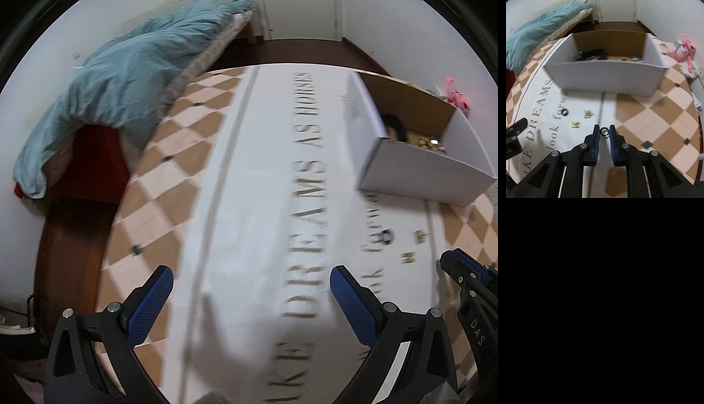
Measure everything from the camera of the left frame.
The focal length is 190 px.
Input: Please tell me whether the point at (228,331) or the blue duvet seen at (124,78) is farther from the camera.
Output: the blue duvet seen at (124,78)
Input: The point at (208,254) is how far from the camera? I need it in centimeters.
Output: approx. 16.3 cm
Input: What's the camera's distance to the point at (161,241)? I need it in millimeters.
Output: approx. 177 mm
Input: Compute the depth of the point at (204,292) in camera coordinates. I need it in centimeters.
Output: approx. 14.9 cm
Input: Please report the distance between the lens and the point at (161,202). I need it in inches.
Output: approx. 7.8 in
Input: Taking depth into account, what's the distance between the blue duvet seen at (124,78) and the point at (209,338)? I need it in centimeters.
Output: approx. 39.9 cm
